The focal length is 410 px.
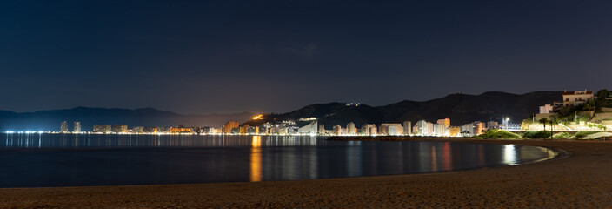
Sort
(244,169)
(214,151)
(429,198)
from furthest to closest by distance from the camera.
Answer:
(214,151)
(244,169)
(429,198)

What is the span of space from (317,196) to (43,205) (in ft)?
20.6

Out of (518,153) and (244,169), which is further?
(518,153)

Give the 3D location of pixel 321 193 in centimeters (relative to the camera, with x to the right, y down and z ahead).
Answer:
(39, 227, 1033)

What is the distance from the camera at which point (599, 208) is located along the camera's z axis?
23.1ft

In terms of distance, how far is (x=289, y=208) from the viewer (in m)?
7.98

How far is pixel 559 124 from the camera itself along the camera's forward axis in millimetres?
78750

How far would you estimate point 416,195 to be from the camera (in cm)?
934

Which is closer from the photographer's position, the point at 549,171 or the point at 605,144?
the point at 549,171

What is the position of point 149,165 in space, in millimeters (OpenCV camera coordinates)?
(-11807, 4572, 30688)

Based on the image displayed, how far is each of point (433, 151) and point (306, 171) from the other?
30351 millimetres

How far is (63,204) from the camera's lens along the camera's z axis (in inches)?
366

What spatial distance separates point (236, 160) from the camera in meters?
34.7

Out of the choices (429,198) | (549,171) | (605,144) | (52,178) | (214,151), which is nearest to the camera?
(429,198)

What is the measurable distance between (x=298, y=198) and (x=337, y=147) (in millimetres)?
61838

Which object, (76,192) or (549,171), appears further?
(549,171)

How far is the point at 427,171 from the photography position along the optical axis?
2355cm

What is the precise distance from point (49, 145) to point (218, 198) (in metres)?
73.6

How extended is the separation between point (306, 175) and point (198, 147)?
166ft

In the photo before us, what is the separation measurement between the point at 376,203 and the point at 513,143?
61.1m

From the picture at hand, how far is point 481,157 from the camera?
118 feet

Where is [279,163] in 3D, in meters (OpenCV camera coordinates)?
(-2.10, 4.64, 32.06)

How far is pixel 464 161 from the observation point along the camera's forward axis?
1244 inches
